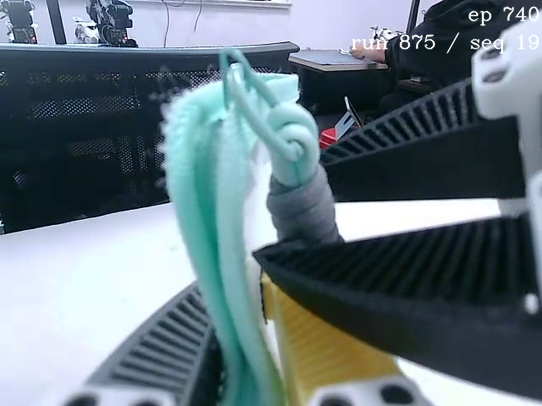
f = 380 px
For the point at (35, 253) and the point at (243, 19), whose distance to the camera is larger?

The point at (243, 19).

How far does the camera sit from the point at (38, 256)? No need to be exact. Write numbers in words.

Four hundred six millimetres.

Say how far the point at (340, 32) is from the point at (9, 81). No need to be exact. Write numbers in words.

Two thousand two hundred eleven millimetres.

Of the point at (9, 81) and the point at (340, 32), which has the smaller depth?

The point at (9, 81).

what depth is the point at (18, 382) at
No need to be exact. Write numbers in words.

Two hundred seventy millimetres.

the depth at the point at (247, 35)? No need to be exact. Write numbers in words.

Two thousand seventy-five millimetres.

